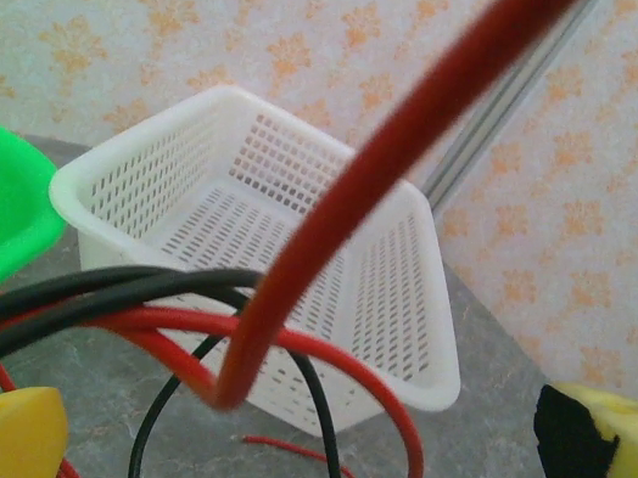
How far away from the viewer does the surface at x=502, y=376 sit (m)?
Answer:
0.537 m
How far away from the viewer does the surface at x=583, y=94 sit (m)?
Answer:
0.650 m
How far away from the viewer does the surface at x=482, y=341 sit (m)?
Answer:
0.582 m
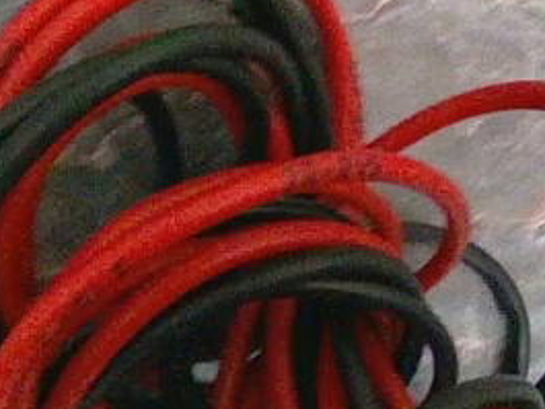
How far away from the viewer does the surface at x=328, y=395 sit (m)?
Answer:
0.093 m
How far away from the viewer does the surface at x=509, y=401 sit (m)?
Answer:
0.073 m
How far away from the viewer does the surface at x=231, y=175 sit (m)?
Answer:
0.085 m
